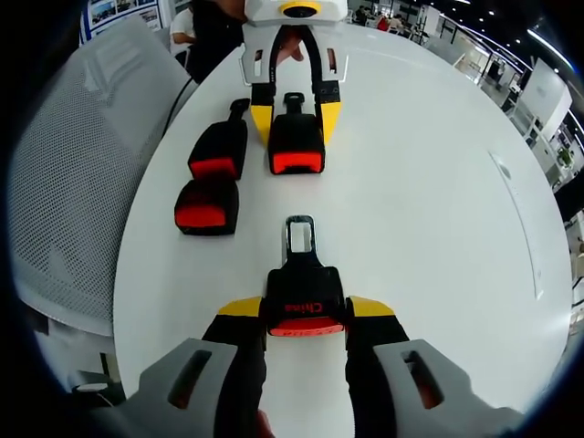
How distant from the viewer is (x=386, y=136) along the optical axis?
8.40 inches

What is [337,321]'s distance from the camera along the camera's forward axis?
101mm

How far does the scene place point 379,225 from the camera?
15.7 cm

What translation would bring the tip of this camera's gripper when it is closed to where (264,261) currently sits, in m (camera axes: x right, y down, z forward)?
(-0.030, -0.030, 0.015)

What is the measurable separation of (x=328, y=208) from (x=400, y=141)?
0.485 ft

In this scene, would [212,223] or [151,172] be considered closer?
[212,223]

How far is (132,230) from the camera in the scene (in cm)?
14.6

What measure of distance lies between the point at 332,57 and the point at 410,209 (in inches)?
6.38

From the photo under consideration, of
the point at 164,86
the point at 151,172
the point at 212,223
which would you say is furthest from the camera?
the point at 164,86

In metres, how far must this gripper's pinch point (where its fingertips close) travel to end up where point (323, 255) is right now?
0.041

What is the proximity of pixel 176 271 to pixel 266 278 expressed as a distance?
0.078 meters

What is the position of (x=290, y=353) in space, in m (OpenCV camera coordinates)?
(-0.005, 0.093, 0.110)

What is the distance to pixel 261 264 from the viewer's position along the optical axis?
0.457 ft

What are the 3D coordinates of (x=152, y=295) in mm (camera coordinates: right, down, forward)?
(-124, 65, 120)

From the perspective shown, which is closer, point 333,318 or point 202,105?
point 333,318

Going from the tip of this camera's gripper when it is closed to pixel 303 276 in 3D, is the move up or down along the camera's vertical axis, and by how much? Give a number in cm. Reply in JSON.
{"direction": "up", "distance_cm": 2.4}

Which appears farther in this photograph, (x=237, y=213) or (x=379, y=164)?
(x=379, y=164)

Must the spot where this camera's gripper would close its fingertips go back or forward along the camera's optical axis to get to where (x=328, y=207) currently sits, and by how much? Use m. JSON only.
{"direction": "forward", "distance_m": 0.038}

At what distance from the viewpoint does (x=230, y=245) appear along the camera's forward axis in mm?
145

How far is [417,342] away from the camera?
0.053 metres

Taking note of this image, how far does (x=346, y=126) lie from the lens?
0.217 meters

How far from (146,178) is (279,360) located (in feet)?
0.774

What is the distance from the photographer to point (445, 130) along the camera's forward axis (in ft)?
0.787

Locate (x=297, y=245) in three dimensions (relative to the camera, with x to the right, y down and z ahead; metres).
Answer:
(-0.001, 0.020, 0.142)

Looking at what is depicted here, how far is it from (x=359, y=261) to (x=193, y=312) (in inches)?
5.31

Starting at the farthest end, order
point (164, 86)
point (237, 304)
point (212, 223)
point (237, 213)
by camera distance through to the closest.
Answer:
point (164, 86) > point (237, 213) > point (212, 223) > point (237, 304)

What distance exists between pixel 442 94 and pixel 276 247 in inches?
20.92
